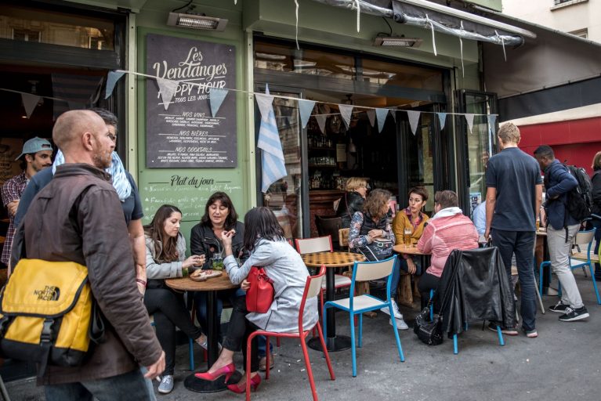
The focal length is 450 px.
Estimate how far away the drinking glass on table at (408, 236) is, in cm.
524.6
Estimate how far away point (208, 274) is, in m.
3.722
